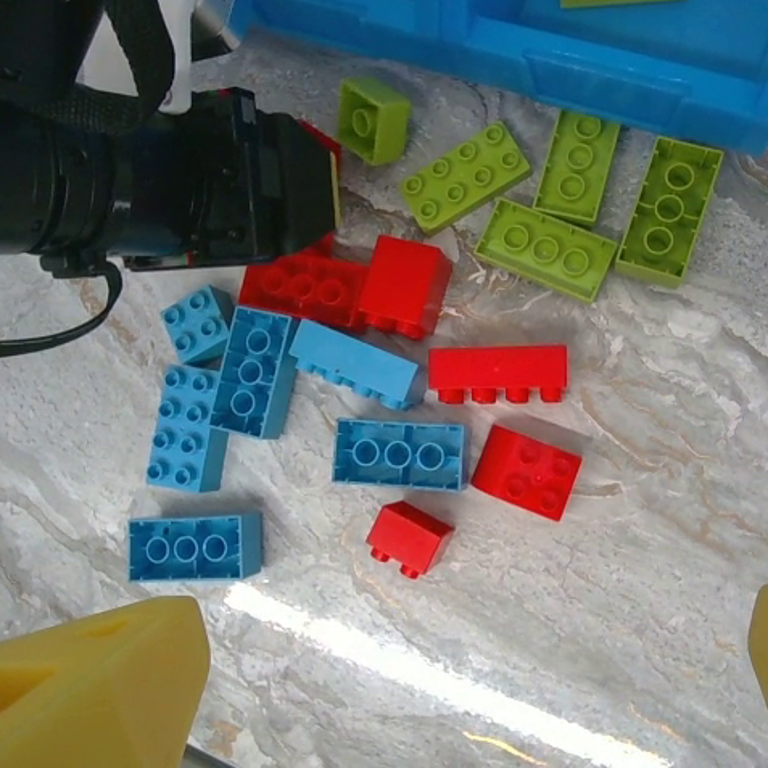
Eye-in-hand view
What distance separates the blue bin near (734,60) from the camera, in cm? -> Close to 31.1 centimetres.
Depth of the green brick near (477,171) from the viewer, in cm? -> About 31.8 centimetres.
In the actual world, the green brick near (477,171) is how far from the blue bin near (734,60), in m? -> About 0.139 metres, straight-line.
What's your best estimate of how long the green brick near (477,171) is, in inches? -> Probably 2.5 inches.
